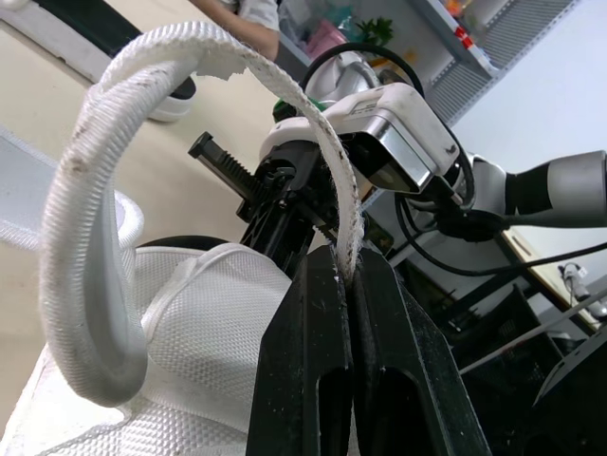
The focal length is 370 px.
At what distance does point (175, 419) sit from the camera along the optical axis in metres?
0.087

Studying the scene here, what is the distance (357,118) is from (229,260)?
78mm

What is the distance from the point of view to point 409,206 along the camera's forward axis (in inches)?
13.88

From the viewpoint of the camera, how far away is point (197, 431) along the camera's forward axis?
3.41 inches

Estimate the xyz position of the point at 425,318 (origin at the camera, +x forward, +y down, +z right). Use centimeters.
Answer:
(6.8, 1.6, 2.2)

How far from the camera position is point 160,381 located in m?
0.090

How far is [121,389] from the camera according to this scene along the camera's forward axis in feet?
0.253

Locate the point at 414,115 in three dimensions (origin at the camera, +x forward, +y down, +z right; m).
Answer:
(0.147, -0.045, 0.043)

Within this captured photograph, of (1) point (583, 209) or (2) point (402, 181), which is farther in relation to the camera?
(1) point (583, 209)

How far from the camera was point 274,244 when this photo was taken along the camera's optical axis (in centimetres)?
17.5

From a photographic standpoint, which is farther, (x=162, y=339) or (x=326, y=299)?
(x=162, y=339)

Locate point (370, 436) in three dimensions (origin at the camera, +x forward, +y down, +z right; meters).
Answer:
(0.062, 0.035, 0.011)

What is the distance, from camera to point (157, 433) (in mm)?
85

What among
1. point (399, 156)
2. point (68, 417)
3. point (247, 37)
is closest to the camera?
point (68, 417)

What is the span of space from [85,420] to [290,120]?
16.7 cm

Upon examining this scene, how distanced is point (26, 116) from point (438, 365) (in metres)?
0.249

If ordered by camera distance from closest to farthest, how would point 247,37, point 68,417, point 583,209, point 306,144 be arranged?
point 68,417
point 306,144
point 583,209
point 247,37

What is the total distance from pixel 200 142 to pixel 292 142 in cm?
5.2

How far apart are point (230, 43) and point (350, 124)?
0.101 m

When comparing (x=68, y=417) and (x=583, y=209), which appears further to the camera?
(x=583, y=209)

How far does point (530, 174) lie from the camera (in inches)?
12.68

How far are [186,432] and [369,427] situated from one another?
4.7 cm

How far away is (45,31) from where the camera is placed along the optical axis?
0.247m
